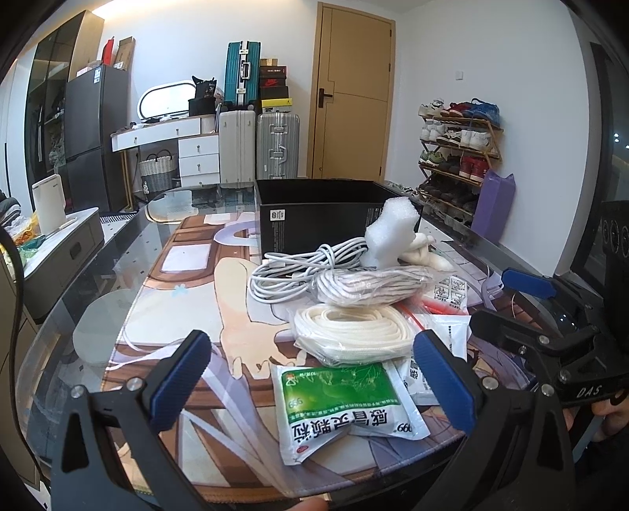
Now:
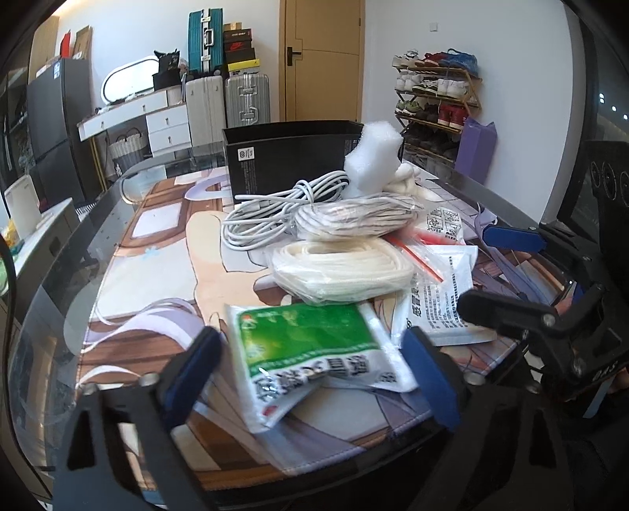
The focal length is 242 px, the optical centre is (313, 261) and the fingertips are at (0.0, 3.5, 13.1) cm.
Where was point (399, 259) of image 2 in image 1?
[405, 328]
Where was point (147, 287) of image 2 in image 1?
[175, 323]
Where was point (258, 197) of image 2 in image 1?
[284, 256]
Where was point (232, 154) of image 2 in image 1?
[265, 213]
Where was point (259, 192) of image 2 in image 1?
[285, 250]
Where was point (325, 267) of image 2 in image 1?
[340, 335]
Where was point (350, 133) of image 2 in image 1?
[373, 201]
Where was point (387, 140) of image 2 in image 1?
[405, 218]
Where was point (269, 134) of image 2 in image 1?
[299, 191]
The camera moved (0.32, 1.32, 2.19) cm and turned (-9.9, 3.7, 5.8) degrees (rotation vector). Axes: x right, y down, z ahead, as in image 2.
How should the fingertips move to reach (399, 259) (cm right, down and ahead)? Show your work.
Same point in image 1: (405, 328)
Lens distortion: too large to triangulate
Depth ~ 14.2 cm
Right of the camera ~ 5.3 cm
Down from the camera ~ -0.1 cm
Offset = (right, down, depth) - fingertips = (5.3, -0.1, 14.2) - (0.0, 3.5, 13.1) = (5.3, -3.6, 1.1) cm
Would the fingertips close on that exact spot? no
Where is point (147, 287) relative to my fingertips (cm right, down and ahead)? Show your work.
Same point in image 1: (175, 323)
Lens distortion: too large to triangulate
Depth ~ 14.1 cm
Right of the camera ~ -11.8 cm
Down from the camera ~ 1.8 cm
Offset = (right, down, depth) - fingertips = (-11.8, 1.8, 14.1) - (0.0, 3.5, 13.1) = (-11.8, -1.7, 1.0) cm
Would the fingertips close on that exact spot? no
